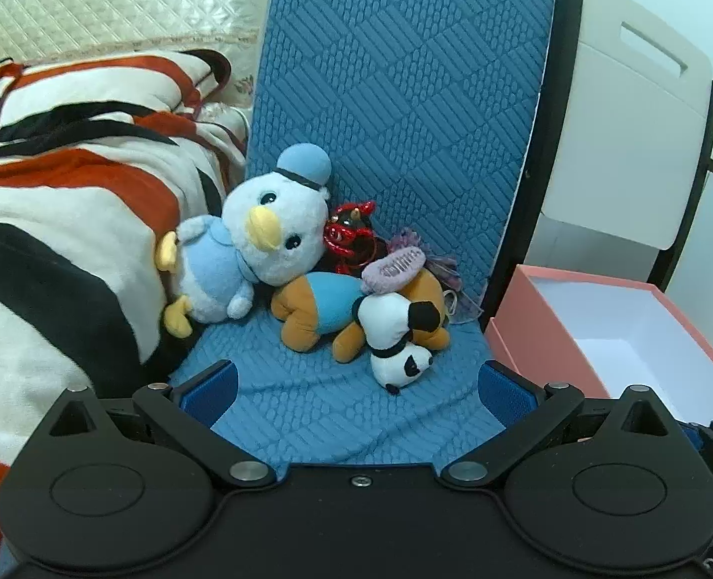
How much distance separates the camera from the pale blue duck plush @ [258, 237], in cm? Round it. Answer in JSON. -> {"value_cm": 41}
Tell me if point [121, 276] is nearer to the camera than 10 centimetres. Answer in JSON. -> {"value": false}
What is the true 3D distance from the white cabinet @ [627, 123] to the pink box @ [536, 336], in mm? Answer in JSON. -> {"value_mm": 336}
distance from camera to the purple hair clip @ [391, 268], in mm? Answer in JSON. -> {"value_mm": 442}
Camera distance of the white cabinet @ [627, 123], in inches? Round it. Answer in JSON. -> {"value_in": 15}
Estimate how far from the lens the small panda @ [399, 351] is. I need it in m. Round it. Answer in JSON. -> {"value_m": 0.42}
